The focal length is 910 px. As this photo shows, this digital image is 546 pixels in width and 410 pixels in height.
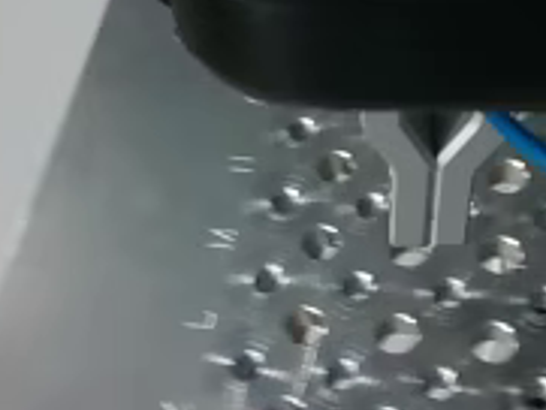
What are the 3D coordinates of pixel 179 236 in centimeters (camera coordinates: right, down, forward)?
(-2.1, 0.7, 21.4)

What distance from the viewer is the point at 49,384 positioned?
203 mm

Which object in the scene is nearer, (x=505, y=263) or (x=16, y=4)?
(x=505, y=263)

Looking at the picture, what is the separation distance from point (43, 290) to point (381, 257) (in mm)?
77

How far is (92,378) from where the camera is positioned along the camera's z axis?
0.201 meters

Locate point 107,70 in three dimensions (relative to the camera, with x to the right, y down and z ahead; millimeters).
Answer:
(-43, -35, 244)

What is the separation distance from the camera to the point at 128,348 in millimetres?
203

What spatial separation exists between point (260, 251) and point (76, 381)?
0.047m

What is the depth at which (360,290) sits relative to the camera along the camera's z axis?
19.8cm

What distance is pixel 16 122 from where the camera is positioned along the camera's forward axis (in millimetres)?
249

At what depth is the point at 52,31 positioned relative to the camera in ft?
0.860

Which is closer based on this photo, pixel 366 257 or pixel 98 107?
pixel 366 257

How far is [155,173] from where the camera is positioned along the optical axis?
0.225 metres

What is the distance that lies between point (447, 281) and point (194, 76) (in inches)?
3.44

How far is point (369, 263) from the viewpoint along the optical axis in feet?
0.658

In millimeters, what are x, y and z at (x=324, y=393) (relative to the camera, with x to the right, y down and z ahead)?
(11, 38, 188)

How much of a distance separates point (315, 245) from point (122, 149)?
57 mm

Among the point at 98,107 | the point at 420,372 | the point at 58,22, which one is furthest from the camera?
the point at 58,22

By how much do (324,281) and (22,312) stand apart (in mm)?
68

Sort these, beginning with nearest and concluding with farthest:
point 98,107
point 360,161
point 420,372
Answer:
point 420,372, point 360,161, point 98,107

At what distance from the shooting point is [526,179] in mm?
203

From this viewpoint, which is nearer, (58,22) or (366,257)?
(366,257)
